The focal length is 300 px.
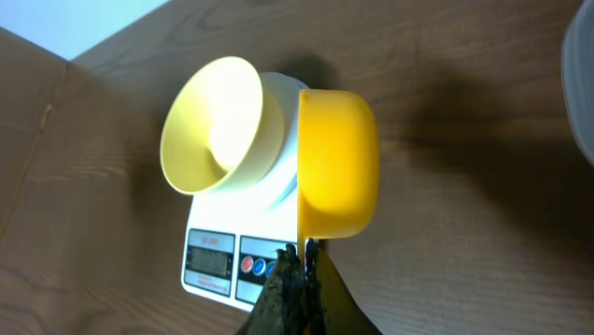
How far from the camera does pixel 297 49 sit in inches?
13.27

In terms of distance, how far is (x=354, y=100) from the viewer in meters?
0.113

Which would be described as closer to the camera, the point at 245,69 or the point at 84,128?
the point at 245,69

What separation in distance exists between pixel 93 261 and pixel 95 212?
81mm

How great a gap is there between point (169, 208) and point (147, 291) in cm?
10.0

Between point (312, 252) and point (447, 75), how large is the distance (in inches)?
8.19

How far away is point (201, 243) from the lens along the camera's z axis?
300 mm

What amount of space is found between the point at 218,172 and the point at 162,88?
0.279m

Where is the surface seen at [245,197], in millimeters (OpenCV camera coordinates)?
(-47, 27, 273)

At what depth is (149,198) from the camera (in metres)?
0.410

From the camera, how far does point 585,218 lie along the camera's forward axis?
0.557 feet

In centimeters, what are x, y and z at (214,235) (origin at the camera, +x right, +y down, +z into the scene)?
(-8.0, 6.5, 29.2)

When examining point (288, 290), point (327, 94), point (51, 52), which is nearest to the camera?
point (288, 290)

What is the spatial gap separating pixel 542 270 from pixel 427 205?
2.82 inches

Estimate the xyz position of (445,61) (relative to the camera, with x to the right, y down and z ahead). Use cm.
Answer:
(11.8, -8.4, 24.0)

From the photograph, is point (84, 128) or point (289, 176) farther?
point (84, 128)

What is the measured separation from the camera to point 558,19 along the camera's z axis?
205 mm

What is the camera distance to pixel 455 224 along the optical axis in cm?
20.4

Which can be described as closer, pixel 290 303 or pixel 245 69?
pixel 290 303

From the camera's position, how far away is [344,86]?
0.287 meters

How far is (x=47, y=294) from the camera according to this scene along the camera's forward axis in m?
0.495

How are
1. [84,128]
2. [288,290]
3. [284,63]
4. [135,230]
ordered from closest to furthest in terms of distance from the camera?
[288,290] → [284,63] → [135,230] → [84,128]

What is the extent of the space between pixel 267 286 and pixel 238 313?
23.4cm
